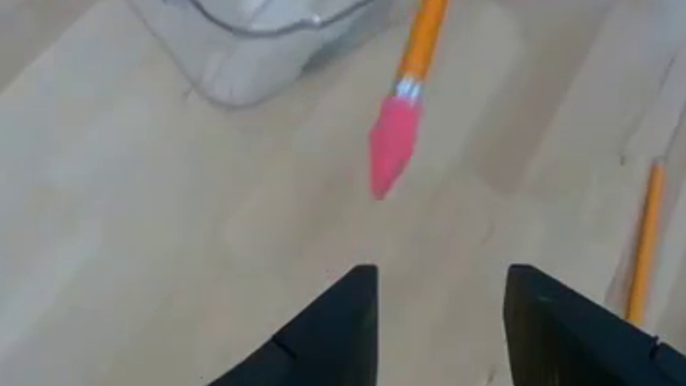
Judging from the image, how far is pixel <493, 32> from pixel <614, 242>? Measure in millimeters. 179 millimeters.
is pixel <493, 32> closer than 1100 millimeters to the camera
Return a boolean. True
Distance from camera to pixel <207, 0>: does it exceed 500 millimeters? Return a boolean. False
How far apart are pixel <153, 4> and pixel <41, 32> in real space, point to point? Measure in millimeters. 65 millimeters.
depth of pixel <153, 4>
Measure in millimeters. 383 millimeters.
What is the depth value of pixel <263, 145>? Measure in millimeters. 374 millimeters.
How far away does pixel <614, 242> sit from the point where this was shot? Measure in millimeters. 420 millimeters.
